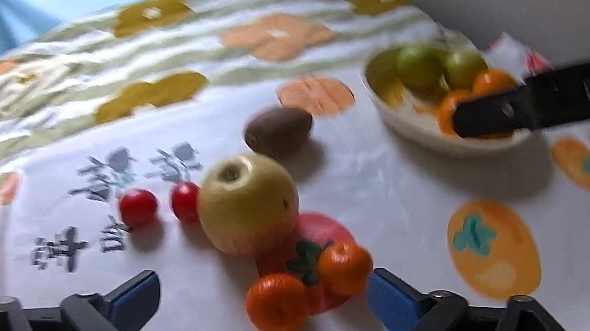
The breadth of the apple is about 2.8 in.
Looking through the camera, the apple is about 9.4 in away.
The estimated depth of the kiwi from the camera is 12.7 in.
